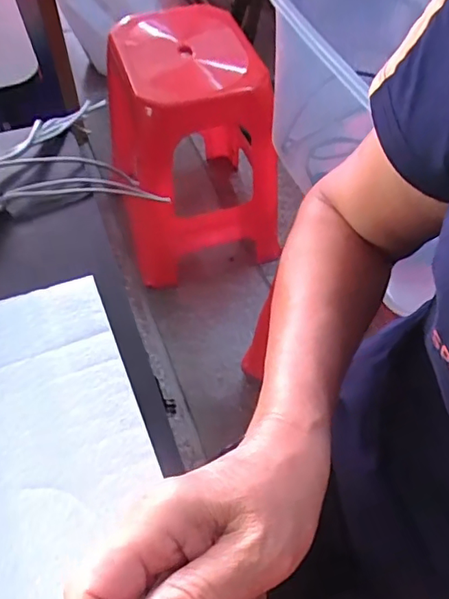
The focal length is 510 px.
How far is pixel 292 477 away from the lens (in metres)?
0.221

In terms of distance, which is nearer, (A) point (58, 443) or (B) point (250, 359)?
(A) point (58, 443)

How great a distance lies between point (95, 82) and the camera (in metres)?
1.878

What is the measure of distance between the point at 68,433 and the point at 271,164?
36.83 inches

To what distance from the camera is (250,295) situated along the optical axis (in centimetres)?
127.5

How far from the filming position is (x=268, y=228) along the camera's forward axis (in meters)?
1.262

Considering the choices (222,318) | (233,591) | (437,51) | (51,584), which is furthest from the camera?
(222,318)

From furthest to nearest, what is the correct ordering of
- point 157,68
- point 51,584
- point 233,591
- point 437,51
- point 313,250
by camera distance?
point 157,68
point 313,250
point 437,51
point 51,584
point 233,591

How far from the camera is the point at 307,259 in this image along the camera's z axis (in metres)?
0.354

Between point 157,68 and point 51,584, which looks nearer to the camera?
point 51,584

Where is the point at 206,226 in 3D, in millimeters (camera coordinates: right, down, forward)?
(-40, -164, 1169)

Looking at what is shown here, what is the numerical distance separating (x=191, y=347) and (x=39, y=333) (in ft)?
2.831

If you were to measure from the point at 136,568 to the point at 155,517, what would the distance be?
1.8 cm

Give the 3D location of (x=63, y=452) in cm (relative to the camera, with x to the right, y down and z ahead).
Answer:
(-9.1, 8.6, 28.6)

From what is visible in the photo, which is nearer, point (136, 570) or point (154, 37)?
point (136, 570)

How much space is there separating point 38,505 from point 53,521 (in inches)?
0.50

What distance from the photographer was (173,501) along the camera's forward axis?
19.6cm

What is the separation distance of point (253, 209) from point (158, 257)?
24.9 centimetres

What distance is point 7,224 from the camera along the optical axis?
1.327ft

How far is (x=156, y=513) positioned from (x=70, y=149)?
1.235 feet

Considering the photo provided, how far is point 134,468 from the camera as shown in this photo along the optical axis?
28.1cm

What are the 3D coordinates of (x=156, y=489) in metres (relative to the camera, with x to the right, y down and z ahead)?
(-0.027, 0.076, 0.203)

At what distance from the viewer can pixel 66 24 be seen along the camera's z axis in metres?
1.882
